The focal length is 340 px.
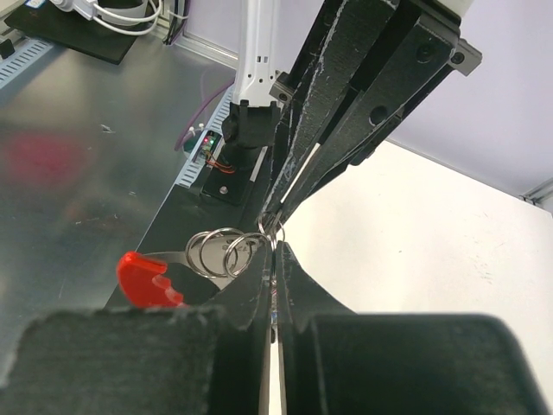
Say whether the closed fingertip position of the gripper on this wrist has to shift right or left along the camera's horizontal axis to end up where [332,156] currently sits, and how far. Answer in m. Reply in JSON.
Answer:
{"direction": "right", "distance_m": 0.029}

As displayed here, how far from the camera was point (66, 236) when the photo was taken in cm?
47.9

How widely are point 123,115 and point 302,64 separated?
0.524m

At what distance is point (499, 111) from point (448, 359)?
3.044 feet

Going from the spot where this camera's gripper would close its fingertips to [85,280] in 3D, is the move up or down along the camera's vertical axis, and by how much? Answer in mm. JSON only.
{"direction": "down", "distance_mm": 76}

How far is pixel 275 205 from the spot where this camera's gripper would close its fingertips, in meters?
0.034

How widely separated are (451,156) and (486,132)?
0.102 m

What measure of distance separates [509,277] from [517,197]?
1.140 feet

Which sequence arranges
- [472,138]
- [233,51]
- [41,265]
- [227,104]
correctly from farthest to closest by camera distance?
[472,138] > [233,51] > [227,104] > [41,265]

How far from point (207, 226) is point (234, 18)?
48.8cm

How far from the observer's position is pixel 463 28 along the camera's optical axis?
0.660m

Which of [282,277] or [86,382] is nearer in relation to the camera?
[86,382]

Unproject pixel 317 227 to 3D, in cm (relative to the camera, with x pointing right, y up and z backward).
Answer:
(7.4, -2.9, -62.1)

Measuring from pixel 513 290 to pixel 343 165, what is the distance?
2.191 feet

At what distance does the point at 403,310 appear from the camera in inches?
22.97

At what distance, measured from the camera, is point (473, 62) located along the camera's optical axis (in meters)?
0.160

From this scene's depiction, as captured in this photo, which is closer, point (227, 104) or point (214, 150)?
point (214, 150)

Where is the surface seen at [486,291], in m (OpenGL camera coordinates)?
(0.415, -0.159, -0.662)

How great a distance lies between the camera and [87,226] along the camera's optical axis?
0.495 meters

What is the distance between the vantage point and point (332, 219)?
641 mm

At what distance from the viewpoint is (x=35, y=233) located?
18.44 inches

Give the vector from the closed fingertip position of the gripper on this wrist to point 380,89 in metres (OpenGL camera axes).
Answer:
(0.051, 0.076, -0.012)

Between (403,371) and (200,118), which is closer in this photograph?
(403,371)

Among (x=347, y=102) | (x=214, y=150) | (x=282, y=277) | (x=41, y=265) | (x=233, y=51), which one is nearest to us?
(x=282, y=277)

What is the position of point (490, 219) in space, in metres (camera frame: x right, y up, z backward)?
(0.497, -0.017, -0.780)

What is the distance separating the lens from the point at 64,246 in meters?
0.470

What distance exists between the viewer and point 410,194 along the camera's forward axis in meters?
0.744
